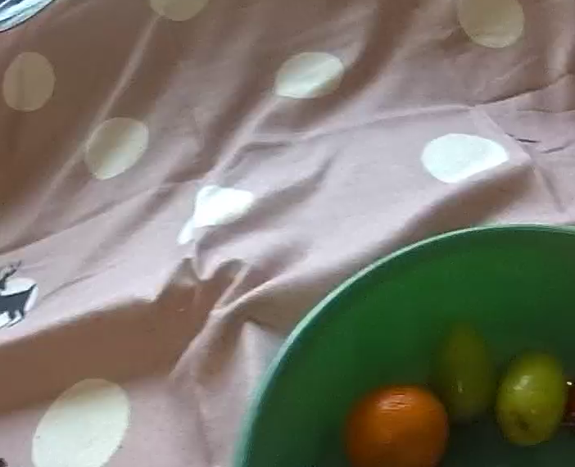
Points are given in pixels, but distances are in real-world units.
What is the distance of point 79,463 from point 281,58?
414 mm

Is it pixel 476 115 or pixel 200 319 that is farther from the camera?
pixel 476 115

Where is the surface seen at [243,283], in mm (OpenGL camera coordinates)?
(-24, -28, -280)

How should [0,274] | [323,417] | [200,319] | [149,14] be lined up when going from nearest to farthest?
[323,417] → [200,319] → [0,274] → [149,14]

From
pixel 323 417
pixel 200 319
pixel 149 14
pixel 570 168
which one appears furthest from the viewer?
pixel 149 14

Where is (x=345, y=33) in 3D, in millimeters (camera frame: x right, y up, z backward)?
(67, 206, -491)

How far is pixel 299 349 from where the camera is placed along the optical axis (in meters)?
0.19

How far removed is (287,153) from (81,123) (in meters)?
0.24

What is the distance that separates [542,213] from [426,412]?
194 mm

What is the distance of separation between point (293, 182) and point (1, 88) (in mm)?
385

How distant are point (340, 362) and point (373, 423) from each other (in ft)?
0.09

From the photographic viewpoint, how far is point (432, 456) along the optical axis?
18.5 cm

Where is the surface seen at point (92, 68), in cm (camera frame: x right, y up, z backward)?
(-20.5, 19.4, -51.8)

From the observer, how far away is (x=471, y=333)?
219mm

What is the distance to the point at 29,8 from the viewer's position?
1.781ft

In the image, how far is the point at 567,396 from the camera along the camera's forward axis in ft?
0.65

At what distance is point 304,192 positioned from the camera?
1.243ft

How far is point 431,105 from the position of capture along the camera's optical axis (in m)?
0.44

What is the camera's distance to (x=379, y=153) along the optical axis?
0.40 metres

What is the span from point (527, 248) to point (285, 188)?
0.681 ft

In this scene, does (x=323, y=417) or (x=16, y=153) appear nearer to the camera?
(x=323, y=417)

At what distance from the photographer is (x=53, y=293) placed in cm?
36.9

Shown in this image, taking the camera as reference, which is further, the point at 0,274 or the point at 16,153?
the point at 16,153
